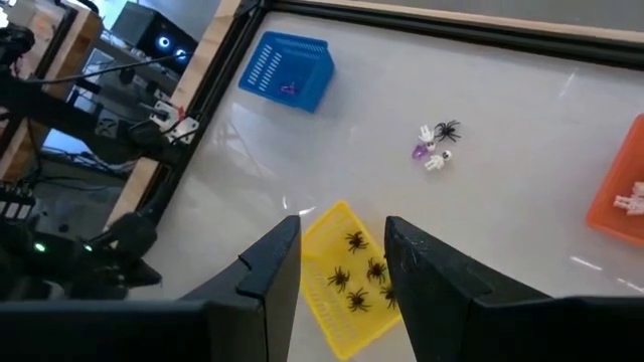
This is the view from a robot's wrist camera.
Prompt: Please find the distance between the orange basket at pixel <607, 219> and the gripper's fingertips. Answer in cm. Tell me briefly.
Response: 33.8 cm, roughly.

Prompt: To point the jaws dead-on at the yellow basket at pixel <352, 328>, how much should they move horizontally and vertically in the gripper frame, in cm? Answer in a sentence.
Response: Correction is 3.1 cm right and 26.5 cm down.

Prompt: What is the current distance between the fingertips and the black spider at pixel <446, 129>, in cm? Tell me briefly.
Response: 35.5 cm.

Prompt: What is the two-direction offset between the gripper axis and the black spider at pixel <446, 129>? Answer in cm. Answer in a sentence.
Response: Aligning the claw with the black spider at pixel <446, 129> in the tool frame takes 15.2 cm right and 3.1 cm down.

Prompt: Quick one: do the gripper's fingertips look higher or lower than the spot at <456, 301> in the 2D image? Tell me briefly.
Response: In the 2D image, the gripper's fingertips appear higher than the spot at <456, 301>.

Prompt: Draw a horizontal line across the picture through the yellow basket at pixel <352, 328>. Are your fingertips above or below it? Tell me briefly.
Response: The fingertips appear above the yellow basket at pixel <352, 328> in the picture.

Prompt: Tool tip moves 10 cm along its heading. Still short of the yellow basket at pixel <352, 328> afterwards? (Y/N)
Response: Y

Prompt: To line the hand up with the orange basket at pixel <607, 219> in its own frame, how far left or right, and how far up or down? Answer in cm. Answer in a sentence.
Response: Move the gripper 26.8 cm right and 9.1 cm down.

